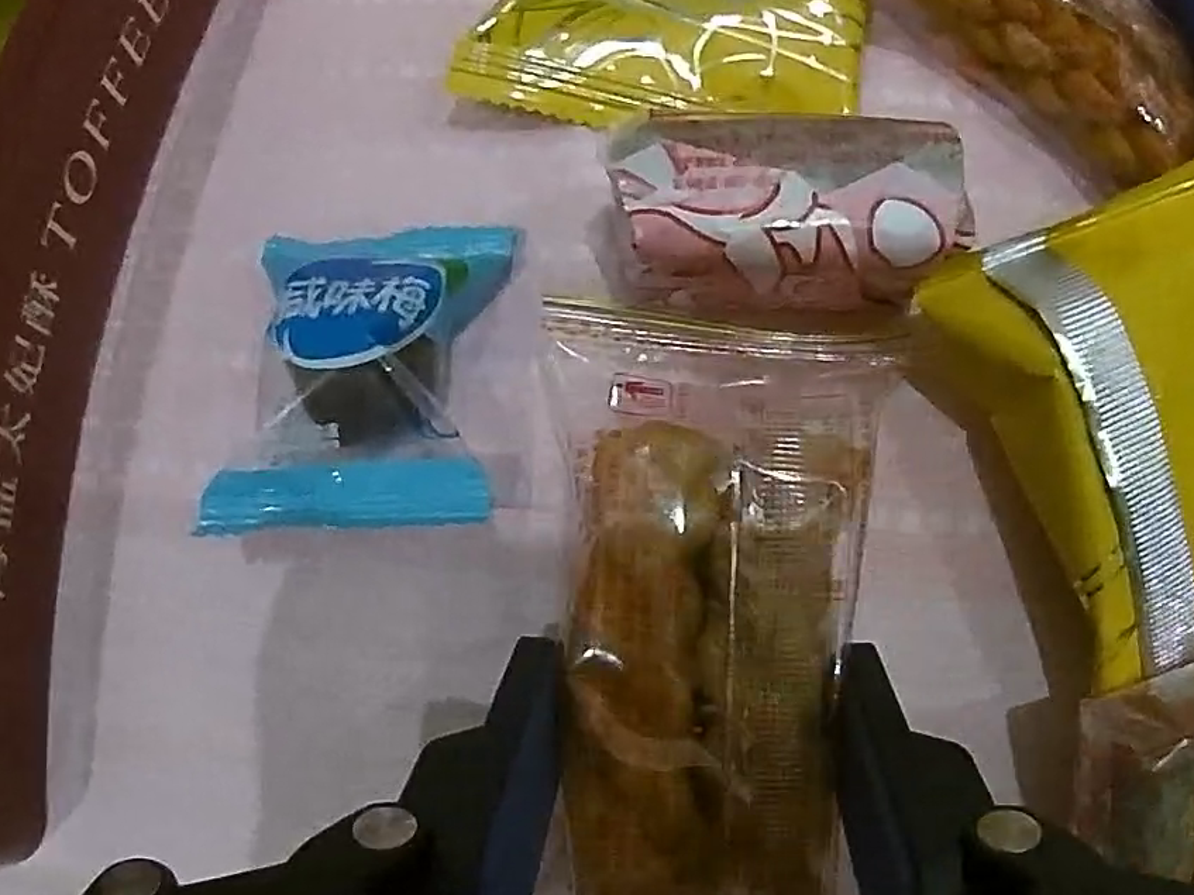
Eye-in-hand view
1. If a divider were set up midway between the pink wrapped sweet and the blue plum candy near (358, 381), which compartment would the blue plum candy near (358, 381) end up in, from the camera's view: right or left?
left
2. Viewed from the camera, which direction does the blue plum candy near (358, 381) move if it trades places with the pink wrapped sweet: left or right?
right
